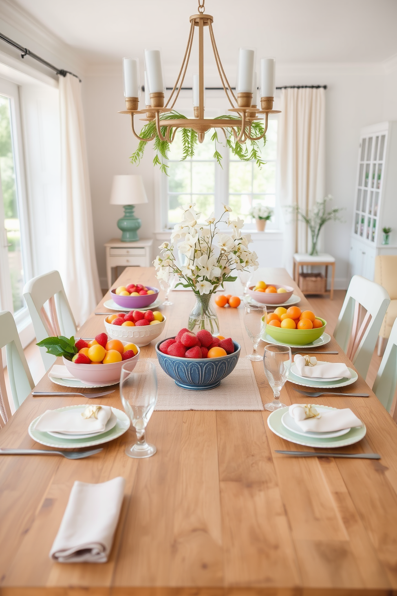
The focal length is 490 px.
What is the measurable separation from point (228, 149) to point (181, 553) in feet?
16.6

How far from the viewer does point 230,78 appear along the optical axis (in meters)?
5.58

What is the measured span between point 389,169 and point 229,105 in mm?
1893

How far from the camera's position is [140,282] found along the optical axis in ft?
10.0

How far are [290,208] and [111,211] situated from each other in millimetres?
2108

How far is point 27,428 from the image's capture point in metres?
1.32

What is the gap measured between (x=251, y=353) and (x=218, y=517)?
0.94 m

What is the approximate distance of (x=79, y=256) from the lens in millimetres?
4818

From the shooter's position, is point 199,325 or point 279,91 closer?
point 199,325

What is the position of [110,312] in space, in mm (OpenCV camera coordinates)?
(-423, 71, 2365)

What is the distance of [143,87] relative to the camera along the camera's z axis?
5.50m

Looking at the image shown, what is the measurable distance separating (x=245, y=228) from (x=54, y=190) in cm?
237

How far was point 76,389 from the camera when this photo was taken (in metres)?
1.56

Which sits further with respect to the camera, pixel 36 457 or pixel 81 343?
pixel 81 343

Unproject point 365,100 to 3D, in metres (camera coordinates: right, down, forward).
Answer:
(1.87, -2.22, 5.55)

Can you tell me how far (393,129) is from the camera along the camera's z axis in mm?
4642

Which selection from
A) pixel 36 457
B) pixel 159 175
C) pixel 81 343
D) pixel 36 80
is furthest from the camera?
pixel 159 175

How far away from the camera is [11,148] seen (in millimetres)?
4257

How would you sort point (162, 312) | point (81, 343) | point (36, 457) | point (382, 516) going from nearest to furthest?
point (382, 516) < point (36, 457) < point (81, 343) < point (162, 312)

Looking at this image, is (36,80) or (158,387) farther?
(36,80)

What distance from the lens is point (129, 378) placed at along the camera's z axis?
3.67 feet

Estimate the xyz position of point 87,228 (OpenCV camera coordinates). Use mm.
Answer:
(-1105, -685, 4897)

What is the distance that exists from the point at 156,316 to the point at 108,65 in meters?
4.37
